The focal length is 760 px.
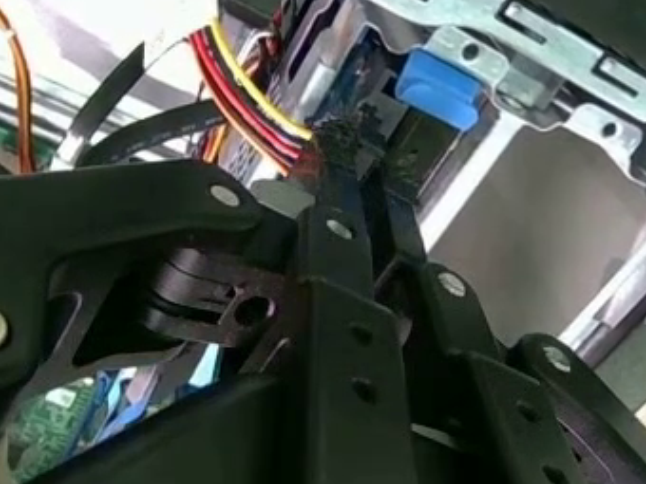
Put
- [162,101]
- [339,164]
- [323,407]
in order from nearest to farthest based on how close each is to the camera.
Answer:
[323,407] → [339,164] → [162,101]

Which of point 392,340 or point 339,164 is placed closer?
point 392,340

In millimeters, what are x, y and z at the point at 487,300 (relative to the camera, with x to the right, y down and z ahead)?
(55, 20, 255)

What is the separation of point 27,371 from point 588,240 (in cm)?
17.7

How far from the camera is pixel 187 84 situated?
0.309m

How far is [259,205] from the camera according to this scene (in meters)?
0.120

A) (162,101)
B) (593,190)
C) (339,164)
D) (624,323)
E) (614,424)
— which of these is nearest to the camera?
(614,424)

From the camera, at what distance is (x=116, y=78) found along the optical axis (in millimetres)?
246

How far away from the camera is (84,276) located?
0.089 m

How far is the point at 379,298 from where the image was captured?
0.443 ft

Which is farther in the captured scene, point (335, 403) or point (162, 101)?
point (162, 101)

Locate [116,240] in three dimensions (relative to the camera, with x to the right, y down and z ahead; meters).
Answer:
(-0.025, 0.000, 0.091)

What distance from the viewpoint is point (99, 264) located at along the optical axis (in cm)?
9.0

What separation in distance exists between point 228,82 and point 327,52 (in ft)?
0.075

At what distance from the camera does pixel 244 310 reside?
0.371 feet

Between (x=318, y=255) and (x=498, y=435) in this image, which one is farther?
(x=318, y=255)

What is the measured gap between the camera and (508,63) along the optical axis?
0.149 m

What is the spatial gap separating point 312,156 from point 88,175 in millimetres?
58

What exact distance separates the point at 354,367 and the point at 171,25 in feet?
0.345

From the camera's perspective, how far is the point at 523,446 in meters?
0.088

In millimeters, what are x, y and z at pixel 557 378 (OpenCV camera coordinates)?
(35, 20, 114)

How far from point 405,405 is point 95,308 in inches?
1.61
